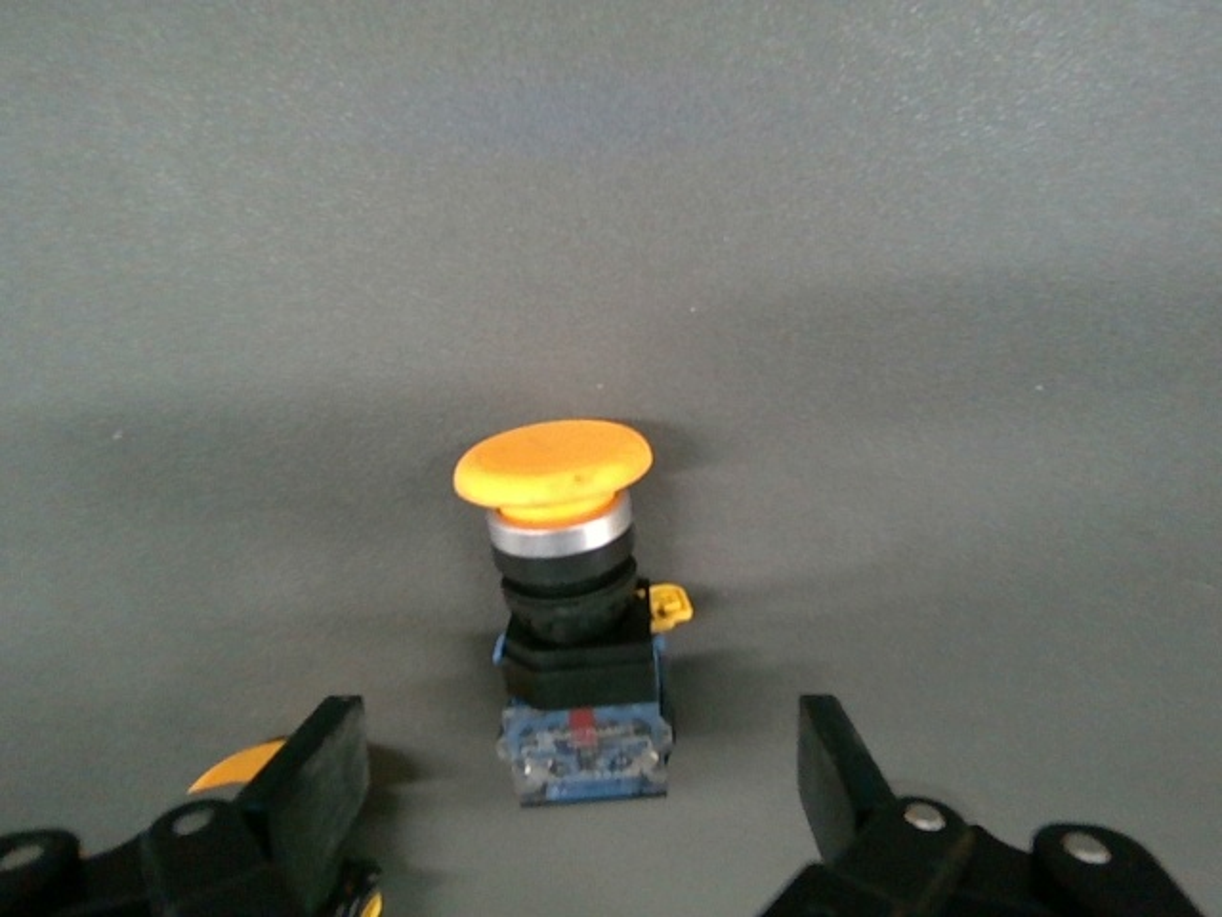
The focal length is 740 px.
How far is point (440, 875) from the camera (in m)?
0.200
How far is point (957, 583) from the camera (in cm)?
17.4
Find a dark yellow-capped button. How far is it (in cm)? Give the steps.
Position in the image: (558, 472)
Opposite edges: (455, 473), (642, 473)
Size in pixels = 642 - 455 = 187 px
Actual size ≈ 3.8 cm
Distance = focal length · actual size / size in pixels = 740 · 3.8 / 187 = 15.0 cm
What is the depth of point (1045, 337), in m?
0.157
